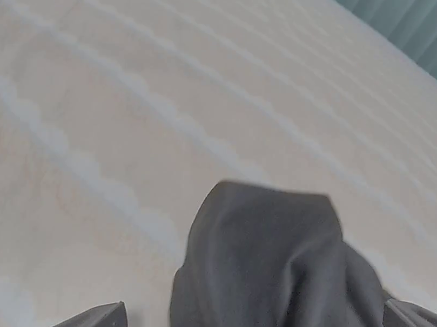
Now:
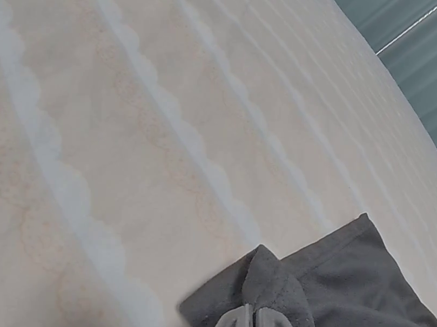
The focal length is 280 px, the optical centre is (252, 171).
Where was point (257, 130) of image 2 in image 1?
[48, 160]
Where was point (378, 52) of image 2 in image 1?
out of view
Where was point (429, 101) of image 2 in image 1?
[392, 14]
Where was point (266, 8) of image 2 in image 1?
out of view
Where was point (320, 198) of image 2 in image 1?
[163, 215]
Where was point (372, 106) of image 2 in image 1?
[299, 42]
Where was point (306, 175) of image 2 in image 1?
[136, 190]
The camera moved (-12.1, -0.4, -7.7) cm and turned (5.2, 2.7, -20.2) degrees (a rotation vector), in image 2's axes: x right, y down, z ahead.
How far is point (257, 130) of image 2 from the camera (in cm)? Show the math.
In image 1: (48, 160)
Lens distortion: too large to triangulate
Estimated depth: about 21.4 cm
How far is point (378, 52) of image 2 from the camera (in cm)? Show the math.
In image 1: out of view, so can't triangulate
Estimated depth: about 135.0 cm
